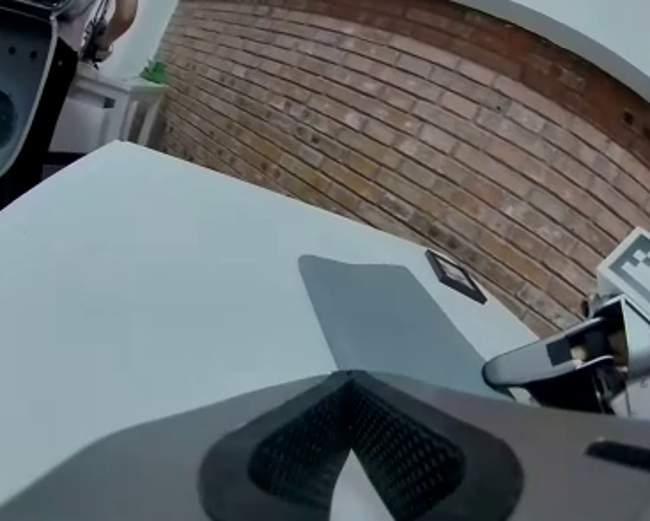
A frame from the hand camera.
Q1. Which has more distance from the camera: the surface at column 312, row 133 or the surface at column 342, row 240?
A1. The surface at column 312, row 133

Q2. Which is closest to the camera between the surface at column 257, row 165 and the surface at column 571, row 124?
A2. The surface at column 571, row 124

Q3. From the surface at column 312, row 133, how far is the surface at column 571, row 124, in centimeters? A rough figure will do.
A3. 80 cm

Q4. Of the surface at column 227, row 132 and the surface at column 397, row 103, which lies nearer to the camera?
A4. The surface at column 397, row 103

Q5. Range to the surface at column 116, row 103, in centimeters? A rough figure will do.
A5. 80 cm

